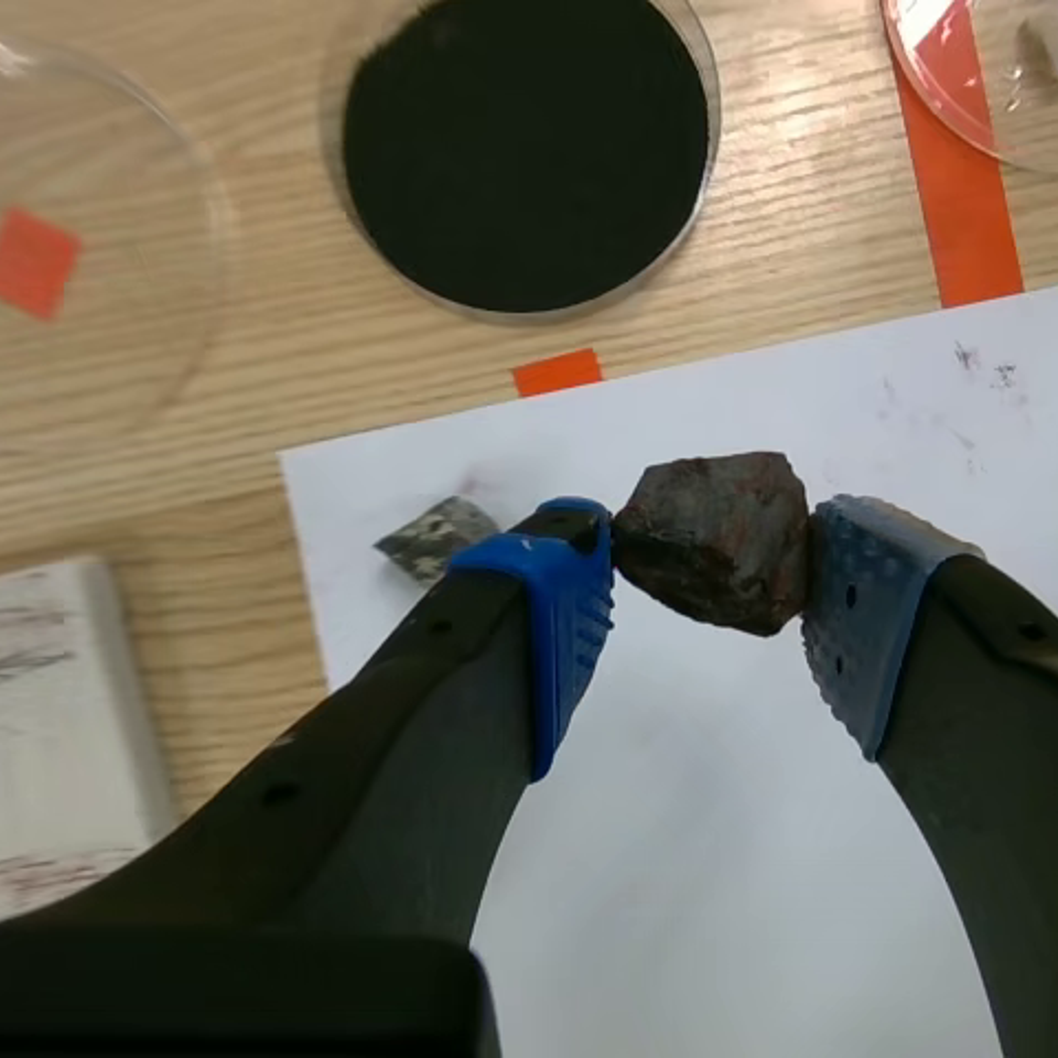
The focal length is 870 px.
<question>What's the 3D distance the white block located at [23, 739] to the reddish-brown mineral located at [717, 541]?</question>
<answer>0.165 m</answer>
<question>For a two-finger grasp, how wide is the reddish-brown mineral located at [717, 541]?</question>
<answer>0.032 m</answer>
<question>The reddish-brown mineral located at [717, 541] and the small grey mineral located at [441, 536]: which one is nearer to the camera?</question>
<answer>the reddish-brown mineral</answer>
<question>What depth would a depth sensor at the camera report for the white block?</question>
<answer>0.190 m</answer>
